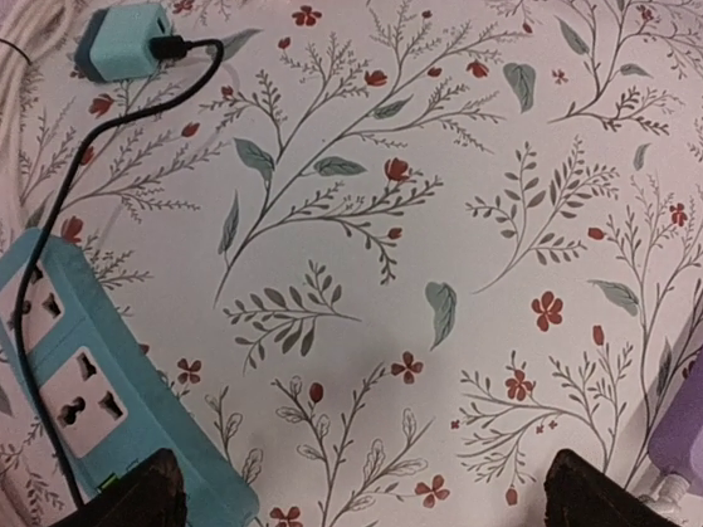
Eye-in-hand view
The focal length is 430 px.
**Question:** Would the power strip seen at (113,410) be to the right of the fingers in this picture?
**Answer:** No

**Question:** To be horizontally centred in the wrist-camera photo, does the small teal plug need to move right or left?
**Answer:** Right

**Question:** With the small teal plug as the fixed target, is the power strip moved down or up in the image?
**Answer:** Up

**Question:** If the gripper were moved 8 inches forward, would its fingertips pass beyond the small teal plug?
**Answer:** Yes

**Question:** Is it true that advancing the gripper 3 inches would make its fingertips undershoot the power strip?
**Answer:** No

